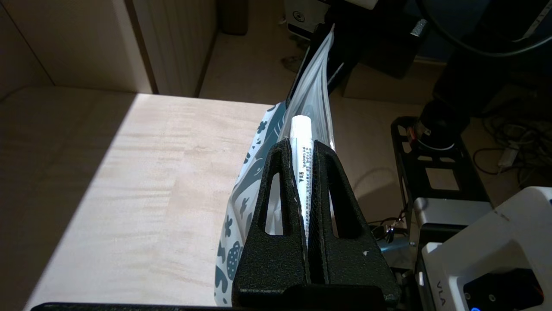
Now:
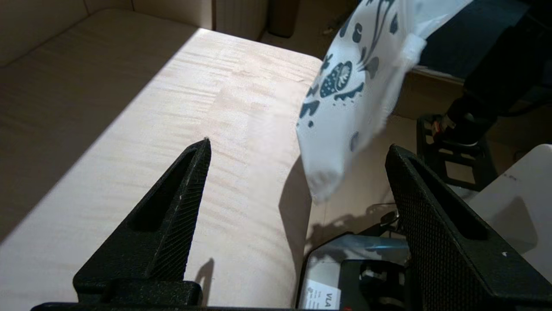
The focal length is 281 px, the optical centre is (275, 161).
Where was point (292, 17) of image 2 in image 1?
[243, 13]
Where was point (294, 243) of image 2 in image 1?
out of view
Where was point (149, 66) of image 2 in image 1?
[84, 166]
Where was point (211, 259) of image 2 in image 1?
out of view
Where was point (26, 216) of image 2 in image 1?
out of view
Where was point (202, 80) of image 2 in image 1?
[151, 172]
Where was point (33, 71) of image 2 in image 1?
out of view
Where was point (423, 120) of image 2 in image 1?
[397, 126]
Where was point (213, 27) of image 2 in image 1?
[153, 88]
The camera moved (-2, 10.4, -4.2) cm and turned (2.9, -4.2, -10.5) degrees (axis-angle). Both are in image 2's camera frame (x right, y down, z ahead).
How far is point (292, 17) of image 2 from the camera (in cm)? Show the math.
Same point in image 1: (243, 13)
Lens distortion: small
Without the rotation = (243, 13) rotated by (-2.9, 4.2, 10.5) degrees = (290, 30)
Shift in y = 30 - 17 = 13 px
Pixels from centre = 30 - 161 = -131 px
Depth = (focal length × move down - pixels from centre × move ahead) / shift = (281 × 10.4 - (-131) × (-4.2)) / 13 = (2922.4 - 550.2) / 13 = 2372.2 / 13 = 182.5 cm
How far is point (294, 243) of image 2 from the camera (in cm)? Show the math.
Same point in image 1: out of view, so can't triangulate
Depth ≈ 23.5 cm
